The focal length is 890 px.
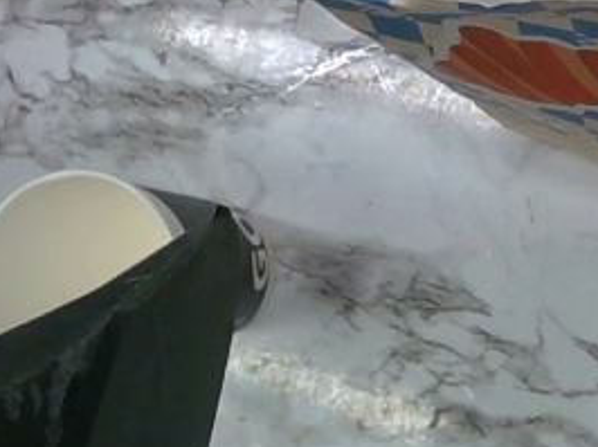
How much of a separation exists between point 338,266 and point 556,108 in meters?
0.227

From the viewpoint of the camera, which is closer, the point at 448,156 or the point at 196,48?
the point at 448,156

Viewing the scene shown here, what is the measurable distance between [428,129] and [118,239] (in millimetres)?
143

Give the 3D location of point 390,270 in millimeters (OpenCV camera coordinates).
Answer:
(43, 22, 413)

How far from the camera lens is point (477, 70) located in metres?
0.197

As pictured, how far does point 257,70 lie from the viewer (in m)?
0.441

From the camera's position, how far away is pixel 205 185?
45.2 cm

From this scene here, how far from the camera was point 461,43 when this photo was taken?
180 mm

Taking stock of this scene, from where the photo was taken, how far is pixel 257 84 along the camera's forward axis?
1.447 feet

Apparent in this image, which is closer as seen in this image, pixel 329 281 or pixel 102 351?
pixel 102 351

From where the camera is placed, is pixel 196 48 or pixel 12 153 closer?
pixel 196 48

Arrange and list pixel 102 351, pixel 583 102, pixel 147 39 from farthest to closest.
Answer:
pixel 147 39 → pixel 583 102 → pixel 102 351

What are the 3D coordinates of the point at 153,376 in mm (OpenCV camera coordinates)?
(-17, 18, 116)

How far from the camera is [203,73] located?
1.485 ft

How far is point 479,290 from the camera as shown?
396mm

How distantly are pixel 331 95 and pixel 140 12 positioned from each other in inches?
4.56

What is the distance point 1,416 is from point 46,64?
0.434m

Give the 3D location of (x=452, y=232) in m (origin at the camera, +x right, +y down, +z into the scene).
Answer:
(0.070, 0.004, 0.401)

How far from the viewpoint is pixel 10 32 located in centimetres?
50.0

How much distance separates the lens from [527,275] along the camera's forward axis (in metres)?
0.387

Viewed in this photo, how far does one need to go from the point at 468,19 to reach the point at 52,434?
103 millimetres

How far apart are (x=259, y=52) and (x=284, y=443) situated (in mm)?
187

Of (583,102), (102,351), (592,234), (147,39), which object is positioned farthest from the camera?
(147,39)
